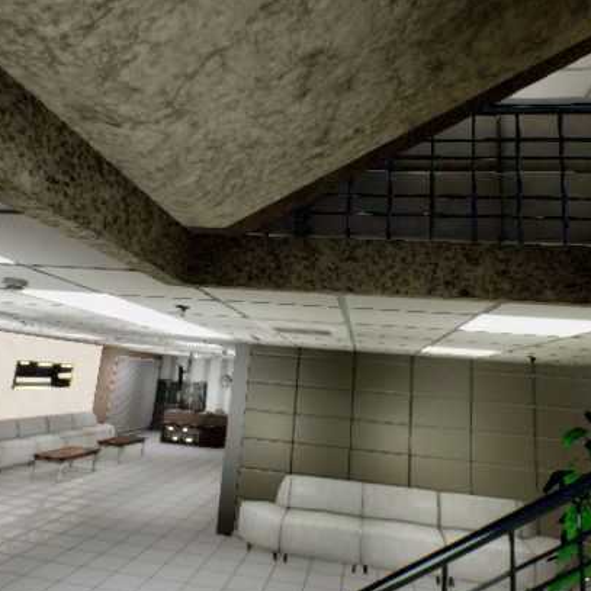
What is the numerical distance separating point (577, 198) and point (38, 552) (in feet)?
26.1

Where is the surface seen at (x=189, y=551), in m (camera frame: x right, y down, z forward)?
(-1.64, 3.92, 7.36)

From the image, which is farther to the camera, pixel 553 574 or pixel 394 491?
pixel 394 491

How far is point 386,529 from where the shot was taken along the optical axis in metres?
7.21

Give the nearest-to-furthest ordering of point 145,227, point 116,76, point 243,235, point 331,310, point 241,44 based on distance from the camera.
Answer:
point 116,76, point 241,44, point 145,227, point 243,235, point 331,310

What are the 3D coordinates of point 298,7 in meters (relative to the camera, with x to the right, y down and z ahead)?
(0.01, -0.88, 1.38)

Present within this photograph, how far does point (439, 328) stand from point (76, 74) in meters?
3.89

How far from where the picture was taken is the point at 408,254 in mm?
2503

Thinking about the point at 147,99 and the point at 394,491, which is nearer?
the point at 147,99

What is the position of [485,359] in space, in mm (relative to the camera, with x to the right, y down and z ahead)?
(3195, 1052, 7889)

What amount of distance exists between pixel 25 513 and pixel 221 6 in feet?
31.9

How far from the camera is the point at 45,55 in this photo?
120cm

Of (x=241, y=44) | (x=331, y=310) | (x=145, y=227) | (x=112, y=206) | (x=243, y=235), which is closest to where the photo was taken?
(x=241, y=44)

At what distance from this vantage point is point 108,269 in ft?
9.46

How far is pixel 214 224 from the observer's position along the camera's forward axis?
251 cm

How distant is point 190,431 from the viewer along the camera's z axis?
17.3 metres

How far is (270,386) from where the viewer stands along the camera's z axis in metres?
8.58

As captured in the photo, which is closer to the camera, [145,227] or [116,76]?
[116,76]

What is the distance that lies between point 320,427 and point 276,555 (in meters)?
2.07

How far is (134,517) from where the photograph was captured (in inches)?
343

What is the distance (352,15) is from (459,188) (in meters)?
1.63

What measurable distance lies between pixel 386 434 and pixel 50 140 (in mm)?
7644

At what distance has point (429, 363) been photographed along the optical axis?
826 cm
